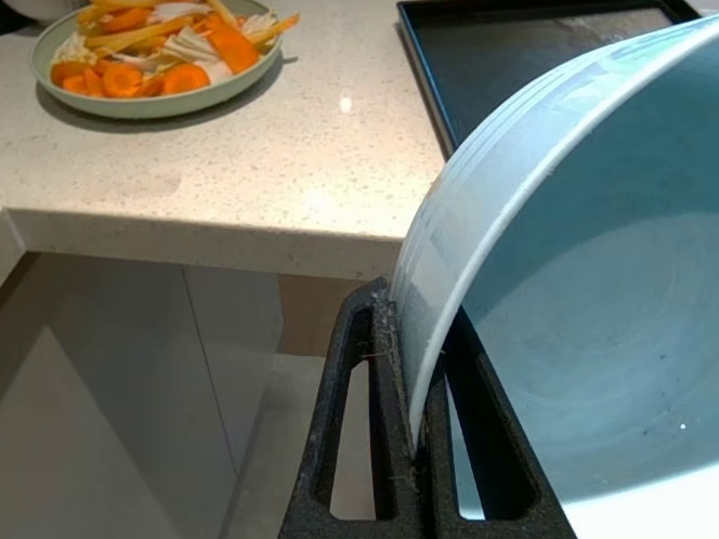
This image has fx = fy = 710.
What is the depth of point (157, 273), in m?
0.730
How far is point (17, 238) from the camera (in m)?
0.462
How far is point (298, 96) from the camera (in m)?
0.534
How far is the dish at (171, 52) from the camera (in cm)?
53.3
